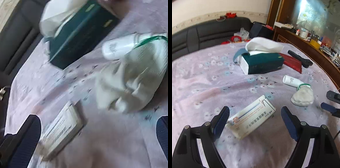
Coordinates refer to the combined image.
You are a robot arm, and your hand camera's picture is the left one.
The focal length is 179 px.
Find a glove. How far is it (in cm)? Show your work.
Location: (133, 77)
Endpoints: (122, 57), (150, 99)
Size in pixels = √((150 − 122)² + (99 − 57)²) = 50 px
Physical size ≈ 5.1 cm
Depth = focal length × physical size ÷ size in pixels = 179 × 5.1 ÷ 50 = 18.3 cm
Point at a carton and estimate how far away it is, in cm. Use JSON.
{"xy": [63, 130], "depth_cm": 26.4}
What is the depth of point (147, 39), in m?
0.192
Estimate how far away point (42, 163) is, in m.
0.289
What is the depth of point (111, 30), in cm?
30.0
